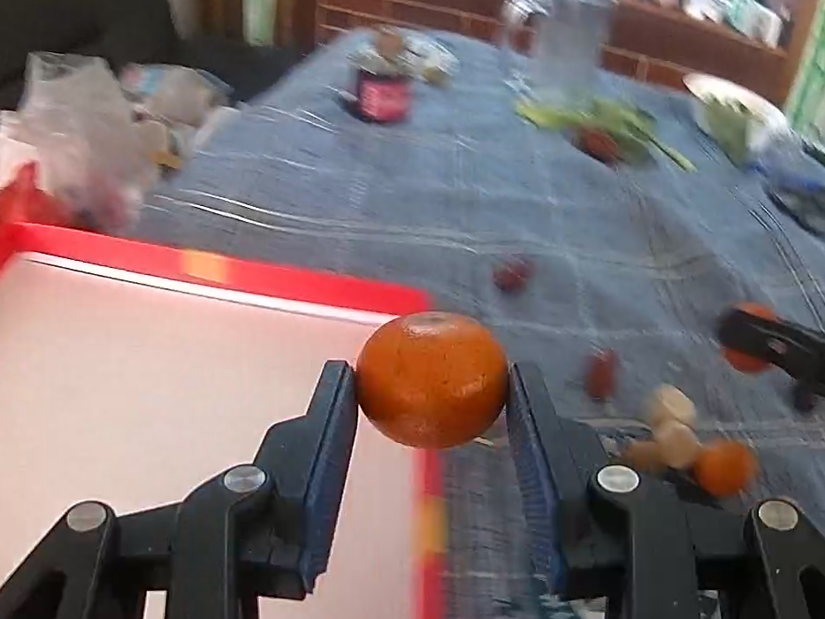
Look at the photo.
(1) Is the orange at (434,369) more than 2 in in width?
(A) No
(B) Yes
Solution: A
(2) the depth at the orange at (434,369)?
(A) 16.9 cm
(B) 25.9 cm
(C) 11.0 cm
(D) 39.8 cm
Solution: C
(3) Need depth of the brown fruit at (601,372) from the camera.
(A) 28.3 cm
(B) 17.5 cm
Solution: A
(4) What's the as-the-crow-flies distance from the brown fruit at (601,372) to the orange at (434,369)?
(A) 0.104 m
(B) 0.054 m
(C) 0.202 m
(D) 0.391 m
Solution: C
